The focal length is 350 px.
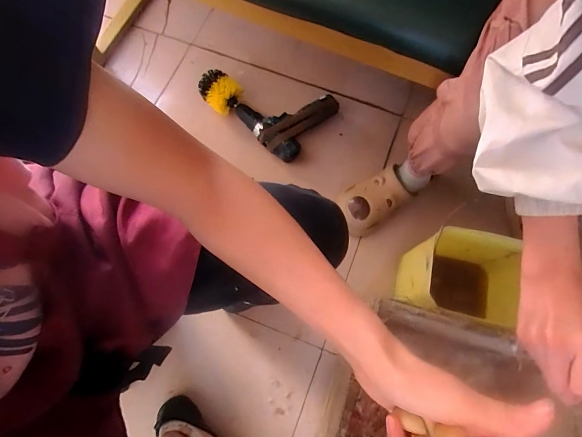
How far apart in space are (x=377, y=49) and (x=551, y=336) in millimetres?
394

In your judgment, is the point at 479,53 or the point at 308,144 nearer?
the point at 479,53

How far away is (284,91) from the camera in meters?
0.932

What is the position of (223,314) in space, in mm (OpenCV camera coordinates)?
(-142, 201, 735)

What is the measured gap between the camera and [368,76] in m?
0.862

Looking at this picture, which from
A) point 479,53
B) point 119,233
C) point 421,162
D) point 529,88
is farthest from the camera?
point 421,162

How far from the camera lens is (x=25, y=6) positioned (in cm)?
17.4

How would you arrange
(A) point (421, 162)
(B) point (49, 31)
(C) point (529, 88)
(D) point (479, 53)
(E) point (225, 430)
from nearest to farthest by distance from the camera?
(B) point (49, 31) → (C) point (529, 88) → (D) point (479, 53) → (A) point (421, 162) → (E) point (225, 430)

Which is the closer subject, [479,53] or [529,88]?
[529,88]

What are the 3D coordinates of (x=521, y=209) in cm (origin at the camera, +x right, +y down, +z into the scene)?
(22.8, -0.9, 34.7)

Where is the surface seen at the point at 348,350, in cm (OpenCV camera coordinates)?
(4.3, 9.8, 25.9)

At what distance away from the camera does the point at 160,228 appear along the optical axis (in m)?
0.367

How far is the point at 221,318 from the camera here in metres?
0.733

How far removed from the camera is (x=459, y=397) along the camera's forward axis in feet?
0.734

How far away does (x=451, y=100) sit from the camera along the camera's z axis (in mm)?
410

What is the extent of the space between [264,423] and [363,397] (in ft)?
0.656

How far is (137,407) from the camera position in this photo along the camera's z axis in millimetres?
671

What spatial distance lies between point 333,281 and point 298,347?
50.2cm

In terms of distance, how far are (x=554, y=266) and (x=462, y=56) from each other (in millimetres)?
274

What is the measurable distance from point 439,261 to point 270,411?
1.775 ft

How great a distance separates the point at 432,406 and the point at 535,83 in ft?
0.904

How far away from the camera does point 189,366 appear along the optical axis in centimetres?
71.0

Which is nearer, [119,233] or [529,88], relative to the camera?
[529,88]
